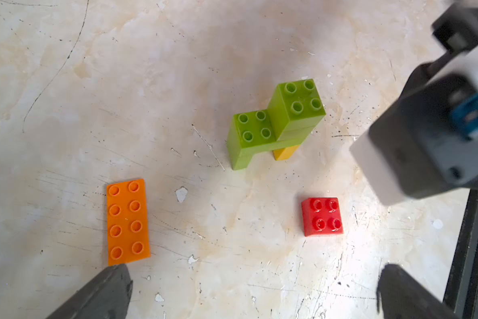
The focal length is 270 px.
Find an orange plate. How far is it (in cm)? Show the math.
Position in the image: (126, 194)
Edges: (107, 223), (147, 220)
Size in the image = sqrt((147 - 107)**2 + (223 - 220)**2) = 40 px
Real size ~ 3.3 cm
Depth = focal length * real size / size in the image = 270 * 3.3 / 40 = 22.3 cm
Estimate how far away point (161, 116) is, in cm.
28.7
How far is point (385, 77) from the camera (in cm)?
37.0
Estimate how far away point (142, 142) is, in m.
0.27
